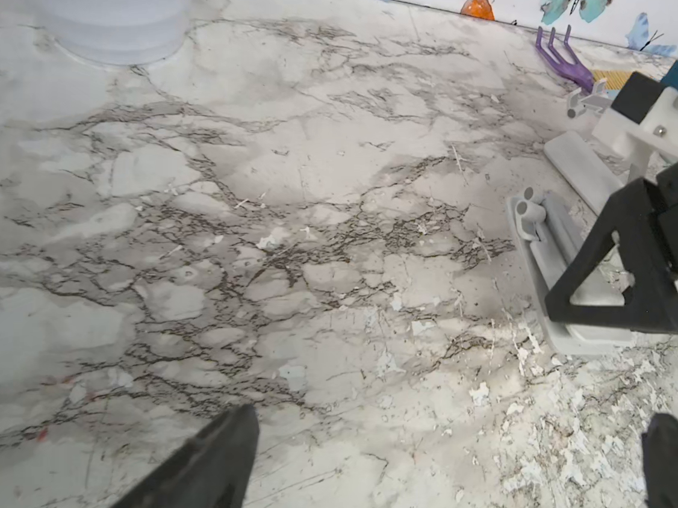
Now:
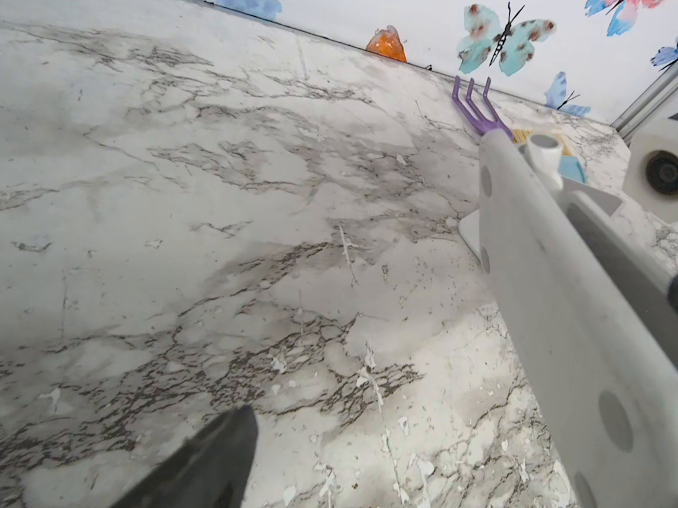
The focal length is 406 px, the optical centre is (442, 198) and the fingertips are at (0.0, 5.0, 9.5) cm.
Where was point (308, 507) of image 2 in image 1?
[448, 309]
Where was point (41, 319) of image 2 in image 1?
[293, 191]
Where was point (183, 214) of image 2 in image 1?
[354, 136]
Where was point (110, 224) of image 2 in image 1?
[315, 141]
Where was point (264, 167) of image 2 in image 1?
[398, 106]
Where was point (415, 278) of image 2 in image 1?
[510, 184]
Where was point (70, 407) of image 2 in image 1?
[315, 237]
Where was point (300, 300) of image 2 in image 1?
[431, 192]
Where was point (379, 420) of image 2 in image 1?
[489, 270]
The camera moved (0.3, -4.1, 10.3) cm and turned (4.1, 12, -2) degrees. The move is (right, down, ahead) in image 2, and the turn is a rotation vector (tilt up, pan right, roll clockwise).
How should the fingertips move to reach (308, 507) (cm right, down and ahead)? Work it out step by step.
Match in image 1: (448, 309)
Lens distortion: small
With the camera's turn undone = (448, 309) rotated by (-4.1, -12, 2) degrees = (356, 342)
Disparity in y = 342 − 507 = -165 px
Pixels from centre = 342 − 198 = 144 px
Depth = (focal length × move down − pixels from centre × move ahead) ÷ disparity = (406 × (-4.1) − 144 × 10.3) ÷ (-165) = (-1664.6 − 1483.2) ÷ (-165) = -3147.8 ÷ (-165) = 19.1 cm
Right of the camera ≈ -6.3 cm
Down from the camera ≈ 13.7 cm
Offset = (right, down, depth) − fingertips = (-6.3, 13.7, 19.1) − (0.0, 5.0, 9.5) = (-6.3, 8.7, 9.6) cm
If I closed now, would that point be between the fingertips? no
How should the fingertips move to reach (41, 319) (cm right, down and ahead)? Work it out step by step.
Match in image 1: (293, 191)
Lens distortion: small
With the camera's turn undone = (293, 191) rotated by (-4.1, -12, 2) degrees = (186, 214)
Disparity in x = 186 − 41 = 145 px
Pixels from centre = 186 − 442 = -256 px
Depth = (focal length × move right − pixels from centre × move ahead) ÷ disparity = (406 × 0.3 − (-256) × 10.3) ÷ 145 = (121.8 − (-2636.8)) ÷ 145 = 2758.6 ÷ 145 = 19.0 cm
Right of the camera ≈ -18.8 cm
Down from the camera ≈ 5.3 cm
Offset = (right, down, depth) − fingertips = (-18.8, 5.3, 19.0) − (0.0, 5.0, 9.5) = (-18.8, 0.3, 9.5) cm
If I closed now, would that point be between the fingertips? no
